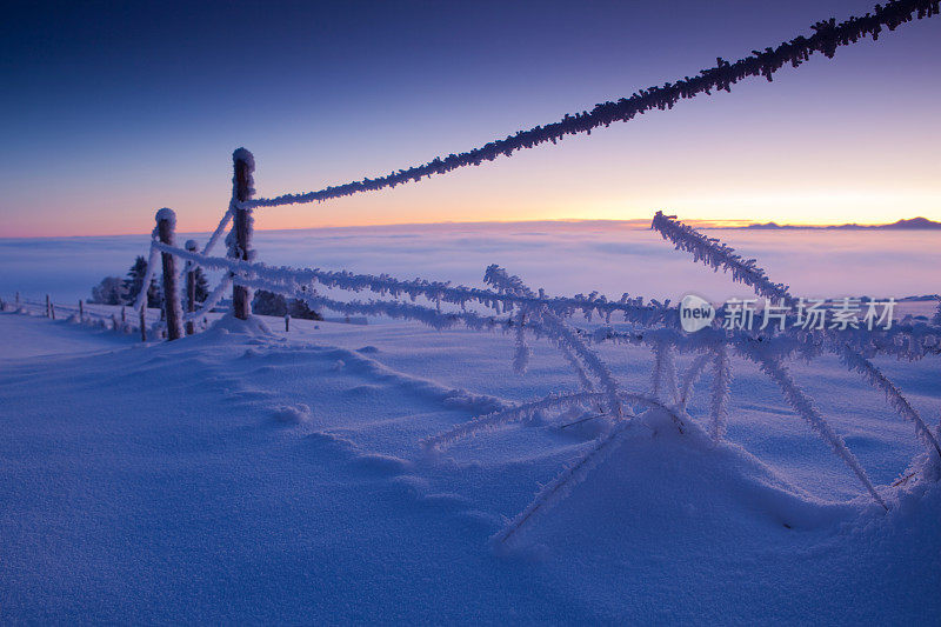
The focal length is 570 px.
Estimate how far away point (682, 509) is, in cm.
139.0
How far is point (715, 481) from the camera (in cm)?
145.7
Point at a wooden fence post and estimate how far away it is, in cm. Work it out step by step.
Pixel: (241, 226)
Opposite edges: (240, 319), (242, 148)
Size in the image = √((242 - 240)² + (319 - 148)²) = 171 px
Real size ≈ 120.0 cm
Distance = focal length × real size / size in the image = 570 × 120.0 / 171 = 400.0 cm
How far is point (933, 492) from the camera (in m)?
1.234
